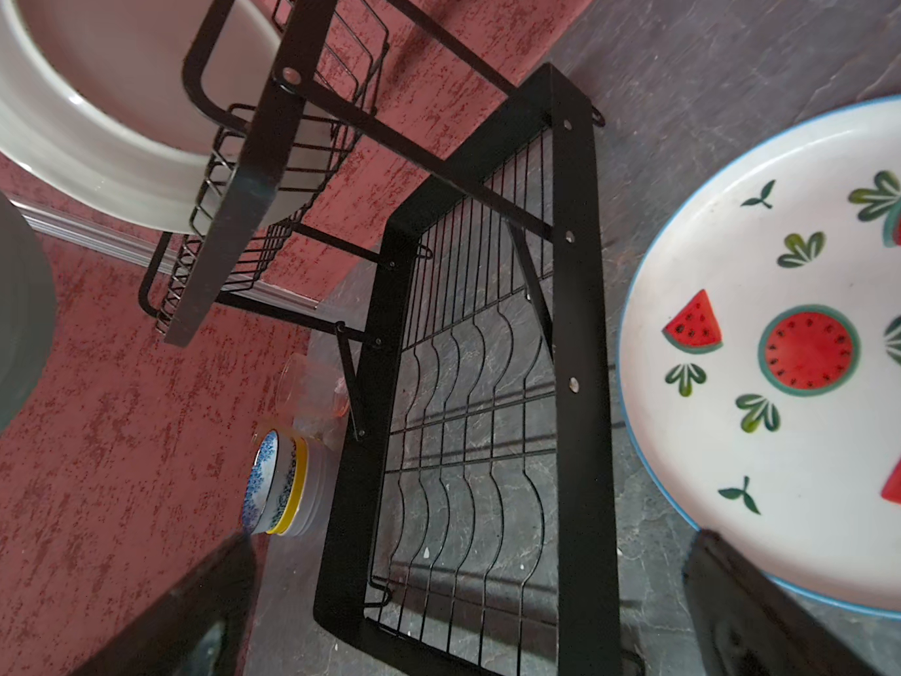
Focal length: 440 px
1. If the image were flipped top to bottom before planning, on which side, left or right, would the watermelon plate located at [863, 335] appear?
Right
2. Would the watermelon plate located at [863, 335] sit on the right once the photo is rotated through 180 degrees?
No
